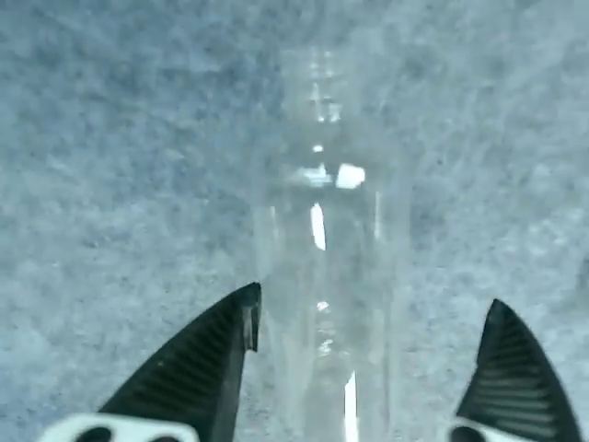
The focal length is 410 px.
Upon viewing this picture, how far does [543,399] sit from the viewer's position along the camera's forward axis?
0.079m

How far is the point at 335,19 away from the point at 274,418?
154 mm

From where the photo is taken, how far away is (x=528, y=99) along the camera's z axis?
0.114 metres

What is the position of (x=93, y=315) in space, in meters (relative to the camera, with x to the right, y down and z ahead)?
(-0.081, 0.036, 0.159)

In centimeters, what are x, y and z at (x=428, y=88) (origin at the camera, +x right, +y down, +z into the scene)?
(3.4, -3.6, 11.4)

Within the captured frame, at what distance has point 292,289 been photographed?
5.48 inches

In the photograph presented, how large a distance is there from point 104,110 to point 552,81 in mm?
126

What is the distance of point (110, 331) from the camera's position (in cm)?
16.2

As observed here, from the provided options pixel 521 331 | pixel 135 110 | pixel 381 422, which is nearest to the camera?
pixel 521 331

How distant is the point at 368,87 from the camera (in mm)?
115

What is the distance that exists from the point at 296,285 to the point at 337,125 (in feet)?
0.177

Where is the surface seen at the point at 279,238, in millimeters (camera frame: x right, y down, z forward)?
(-9, 6, 139)

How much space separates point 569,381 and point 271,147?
14.3 cm

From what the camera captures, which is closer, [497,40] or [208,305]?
[497,40]

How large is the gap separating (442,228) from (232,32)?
85mm

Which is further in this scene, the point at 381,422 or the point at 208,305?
the point at 381,422

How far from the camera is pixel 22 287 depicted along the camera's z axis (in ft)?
0.507

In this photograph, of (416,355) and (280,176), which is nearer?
(280,176)

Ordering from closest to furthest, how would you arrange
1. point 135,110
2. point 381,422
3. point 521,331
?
point 521,331, point 135,110, point 381,422

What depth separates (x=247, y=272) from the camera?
0.477ft

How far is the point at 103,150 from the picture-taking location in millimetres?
128

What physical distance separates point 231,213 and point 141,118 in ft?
0.128

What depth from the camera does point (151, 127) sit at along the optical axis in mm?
124
